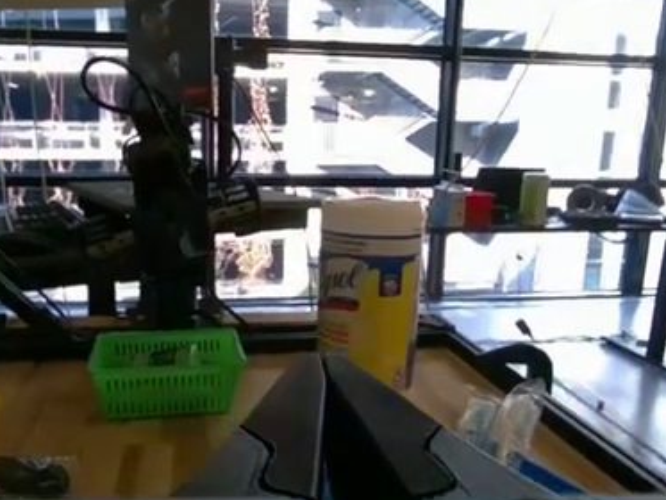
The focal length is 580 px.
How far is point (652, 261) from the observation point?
396.0cm

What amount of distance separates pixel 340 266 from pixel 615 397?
2485 mm

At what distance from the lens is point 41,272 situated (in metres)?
0.934

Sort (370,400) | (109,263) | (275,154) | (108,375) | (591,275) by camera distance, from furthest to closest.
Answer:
(591,275)
(275,154)
(109,263)
(108,375)
(370,400)

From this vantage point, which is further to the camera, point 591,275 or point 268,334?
point 591,275

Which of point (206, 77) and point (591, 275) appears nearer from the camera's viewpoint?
point (206, 77)

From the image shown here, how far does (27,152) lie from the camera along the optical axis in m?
3.137

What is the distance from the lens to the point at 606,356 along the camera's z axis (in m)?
3.172

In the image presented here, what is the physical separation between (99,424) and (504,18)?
12.403 feet

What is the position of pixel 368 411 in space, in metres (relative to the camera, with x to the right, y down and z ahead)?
(0.005, 0.022, 0.079)

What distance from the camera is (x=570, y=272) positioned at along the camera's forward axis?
3902mm

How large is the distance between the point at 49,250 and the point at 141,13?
2.287 feet

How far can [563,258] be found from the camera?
12.709 feet

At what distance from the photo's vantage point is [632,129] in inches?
158.48

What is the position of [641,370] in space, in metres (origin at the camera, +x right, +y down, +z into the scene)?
(1.516, 0.601, 2.995)

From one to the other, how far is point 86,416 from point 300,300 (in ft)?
9.690

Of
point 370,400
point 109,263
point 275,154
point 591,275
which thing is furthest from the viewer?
point 591,275

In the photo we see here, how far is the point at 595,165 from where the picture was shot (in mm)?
4011

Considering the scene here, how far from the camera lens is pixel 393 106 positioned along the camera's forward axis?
3.668 m

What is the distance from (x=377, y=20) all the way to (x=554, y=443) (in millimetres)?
3387

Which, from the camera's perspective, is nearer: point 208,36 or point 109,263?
point 109,263

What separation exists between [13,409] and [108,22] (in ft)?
10.004

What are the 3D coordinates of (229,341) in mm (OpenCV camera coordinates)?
(-116, 102, 632)
